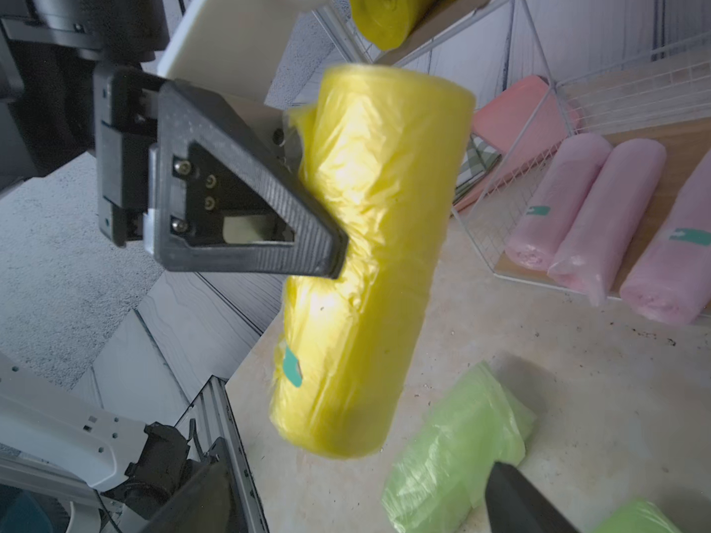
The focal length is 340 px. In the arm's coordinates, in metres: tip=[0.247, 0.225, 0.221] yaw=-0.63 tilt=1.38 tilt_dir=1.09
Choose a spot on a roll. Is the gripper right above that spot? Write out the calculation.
Roll: at (384, 149)
Spot straight below the gripper: below the picture
Offset right in the picture ≈ 0.046 m
Offset up in the picture ≈ 0.056 m
Picture right, in the arm's axes = (cos(yaw), sin(yaw)) = (cos(-0.63), sin(-0.63)) = (0.808, -0.589)
Picture up, in the arm's axes = (-sin(yaw), cos(yaw)) = (0.589, 0.808)
Move = offset right × picture right + offset up × picture up = 0.046 × (0.808, -0.589) + 0.056 × (0.589, 0.808) = (0.070, 0.018) m
Target = tip + move = (0.247, 0.225) + (0.070, 0.018) = (0.317, 0.243) m
Distance to move = √(0.070² + 0.018²) = 0.072 m
Lined up (within 0.02 m)? 0.072 ≥ 0.02, so no
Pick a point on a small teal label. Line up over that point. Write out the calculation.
Small teal label: at (686, 234)
Spot straight below the gripper: below the picture
Offset right in the picture ≈ 0.152 m
Offset up in the picture ≈ 0.148 m
Picture right, in the arm's axes = (cos(yaw), sin(yaw)) = (cos(-0.63), sin(-0.63)) = (0.808, -0.589)
Picture up, in the arm's axes = (-sin(yaw), cos(yaw)) = (0.589, 0.808)
Move = offset right × picture right + offset up × picture up = 0.152 × (0.808, -0.589) + 0.148 × (0.589, 0.808) = (0.210, 0.030) m
Target = tip + move = (0.247, 0.225) + (0.210, 0.030) = (0.457, 0.255) m
Distance to move = √(0.210² + 0.030²) = 0.212 m
Lined up to begin with (within 0.02 m)? 0.212 ≥ 0.02, so no
